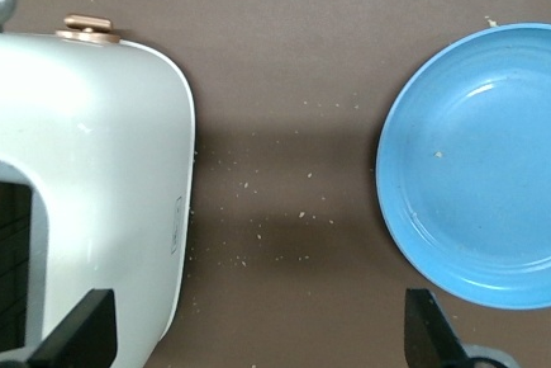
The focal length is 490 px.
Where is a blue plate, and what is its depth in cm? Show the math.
Position in the image: (523, 161)
Edge pixels: (524, 24), (524, 307)
Span in pixels = 307 - 24 = 283 px
Actual span ≈ 19.8 cm
Depth = focal length × actual span / span in pixels = 490 × 19.8 / 283 = 34.3 cm
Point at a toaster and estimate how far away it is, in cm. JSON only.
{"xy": [44, 145], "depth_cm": 20.3}
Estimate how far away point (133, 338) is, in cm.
26.3
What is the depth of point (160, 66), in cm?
31.1
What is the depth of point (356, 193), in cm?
36.4
